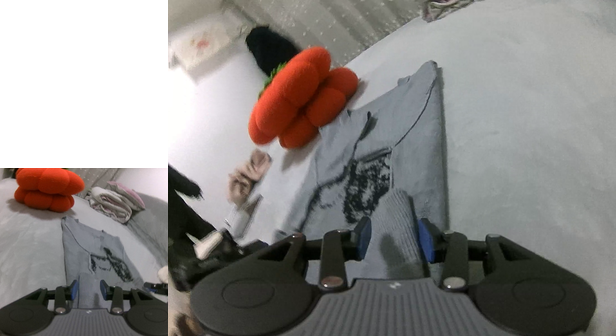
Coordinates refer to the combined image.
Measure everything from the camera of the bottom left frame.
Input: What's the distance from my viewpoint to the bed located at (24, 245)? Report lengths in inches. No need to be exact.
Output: 8 inches
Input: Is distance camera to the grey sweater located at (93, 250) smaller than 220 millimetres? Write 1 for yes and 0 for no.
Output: 0
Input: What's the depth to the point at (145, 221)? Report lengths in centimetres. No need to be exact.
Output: 91 centimetres
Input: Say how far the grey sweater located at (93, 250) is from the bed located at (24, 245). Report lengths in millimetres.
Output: 200 millimetres
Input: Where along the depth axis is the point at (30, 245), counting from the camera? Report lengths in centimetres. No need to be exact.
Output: 21 centimetres
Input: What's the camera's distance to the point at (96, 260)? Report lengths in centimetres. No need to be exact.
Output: 27 centimetres
